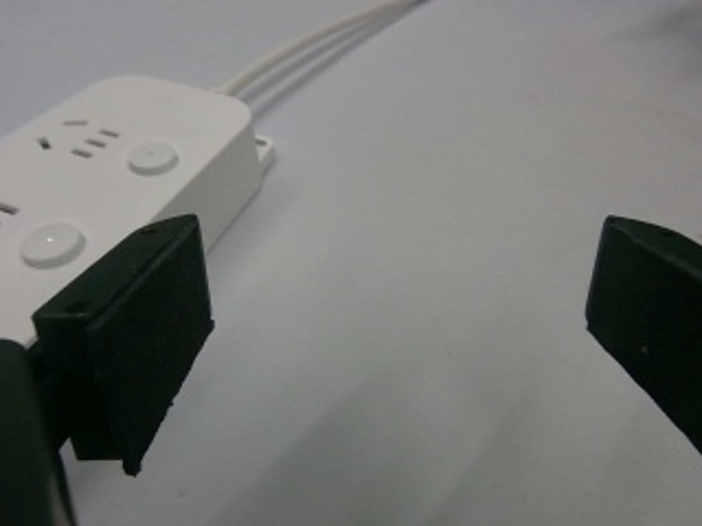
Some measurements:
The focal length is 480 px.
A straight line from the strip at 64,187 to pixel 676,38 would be 0.40m long.
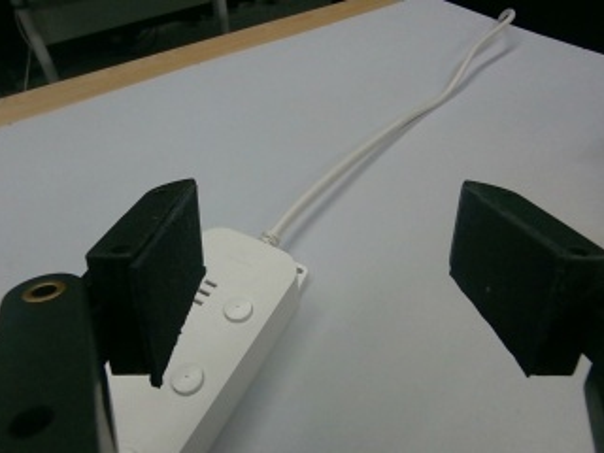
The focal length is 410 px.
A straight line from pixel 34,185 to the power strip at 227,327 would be 0.23m long.
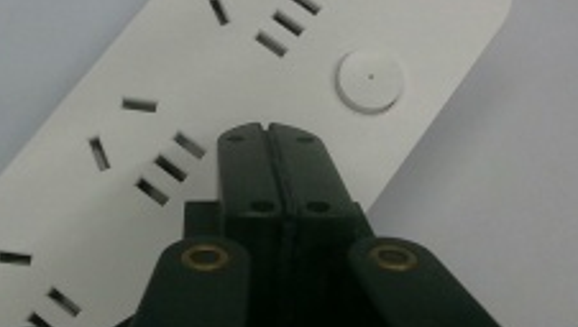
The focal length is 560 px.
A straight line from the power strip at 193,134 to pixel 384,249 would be 0.05m long.
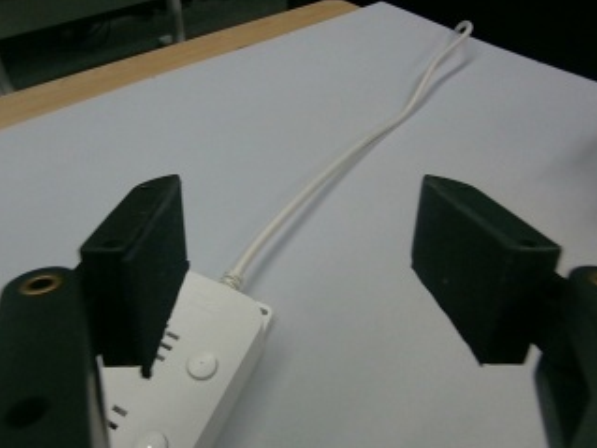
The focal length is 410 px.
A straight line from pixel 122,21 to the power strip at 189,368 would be 2.47m long.
